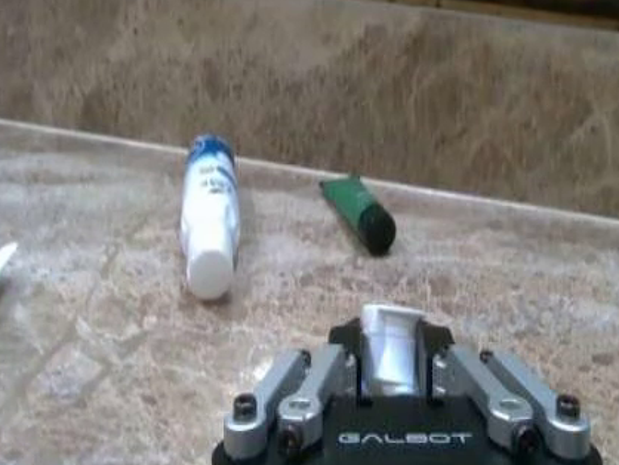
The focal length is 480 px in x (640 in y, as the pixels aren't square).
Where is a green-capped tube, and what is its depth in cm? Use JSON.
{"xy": [362, 215], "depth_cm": 35.3}
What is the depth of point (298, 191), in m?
0.425
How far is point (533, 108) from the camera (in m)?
0.418
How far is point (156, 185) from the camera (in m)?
0.409
